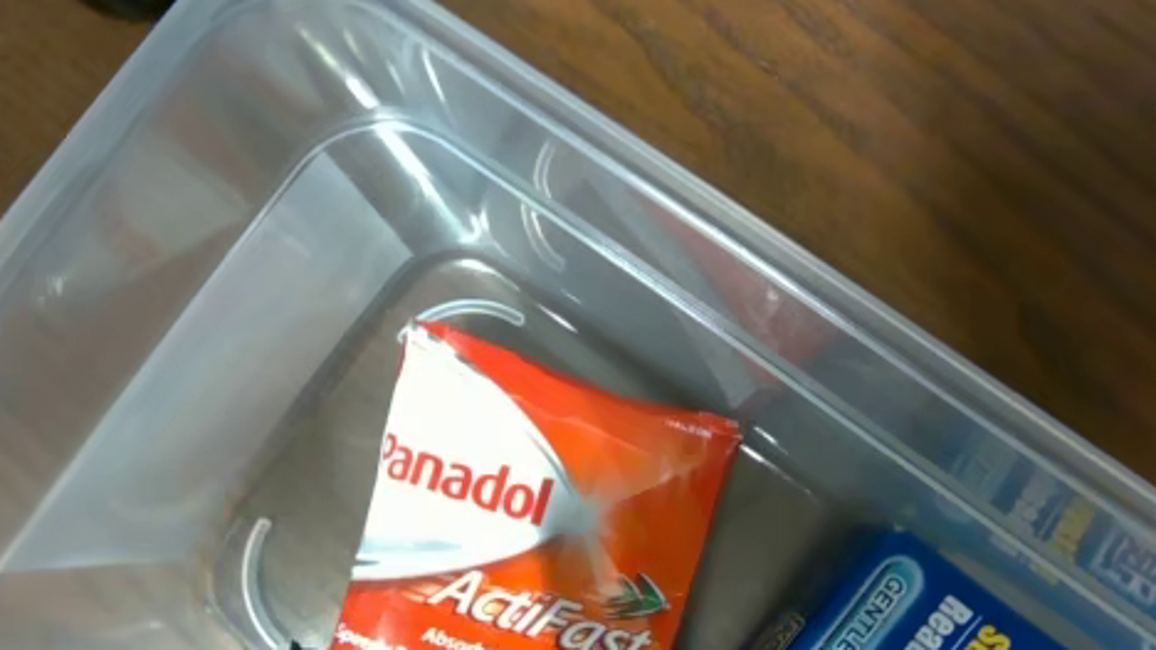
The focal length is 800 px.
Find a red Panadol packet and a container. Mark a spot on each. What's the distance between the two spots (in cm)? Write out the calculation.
Red Panadol packet: pixel (549, 483), depth ~ 15.6 cm
Container: pixel (60, 544), depth ~ 15.7 cm
Difference across the image ~ 9.7 cm
Depth difference = 15.7 - 15.6 = 0.1 cm
Total distance = sqrt(difference across the image**2 + depth difference**2) = sqrt(9.7**2 + 0.1**2) = 9.7 cm
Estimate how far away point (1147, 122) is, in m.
0.188
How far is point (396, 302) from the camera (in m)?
0.203
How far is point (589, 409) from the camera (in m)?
0.159
